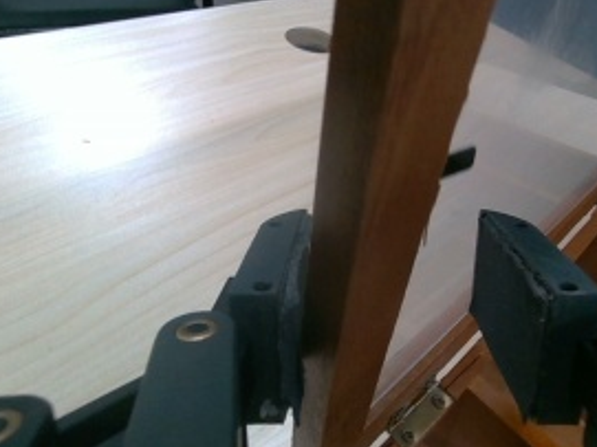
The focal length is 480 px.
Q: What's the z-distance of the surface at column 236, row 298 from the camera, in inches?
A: 3.0 in
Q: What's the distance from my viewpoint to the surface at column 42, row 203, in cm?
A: 25.3 cm
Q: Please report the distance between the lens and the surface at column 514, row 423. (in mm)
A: 148 mm
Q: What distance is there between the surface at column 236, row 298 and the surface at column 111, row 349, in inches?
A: 5.9 in
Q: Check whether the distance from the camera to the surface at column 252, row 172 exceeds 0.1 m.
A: yes
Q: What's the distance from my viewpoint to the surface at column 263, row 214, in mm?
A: 268 mm
